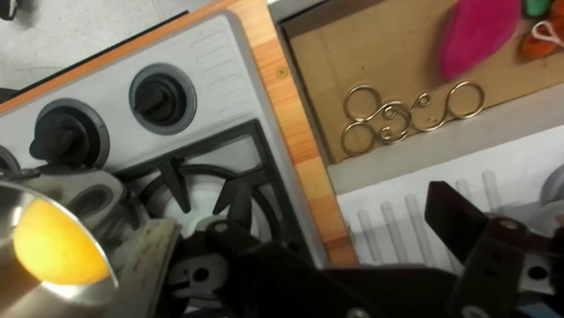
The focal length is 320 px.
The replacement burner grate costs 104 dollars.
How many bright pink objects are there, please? There is one bright pink object.
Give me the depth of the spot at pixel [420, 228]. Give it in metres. I'd estimate 0.243 m.
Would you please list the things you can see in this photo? I can see a toy-like stove with knobs and a burner, a metal pot with a yellow-orange object in it, a curly gold-coloured metal item, a bright pink object, some green and orange items, a sink area and parts of a black gripper.
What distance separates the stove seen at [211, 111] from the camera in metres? About 0.228 m from the camera.
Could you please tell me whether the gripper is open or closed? It is open.
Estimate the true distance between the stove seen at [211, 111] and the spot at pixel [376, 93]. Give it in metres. approx 0.165 m
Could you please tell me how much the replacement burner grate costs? 104 dollars
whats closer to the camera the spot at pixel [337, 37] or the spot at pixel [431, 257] The spot at pixel [431, 257], it seems.
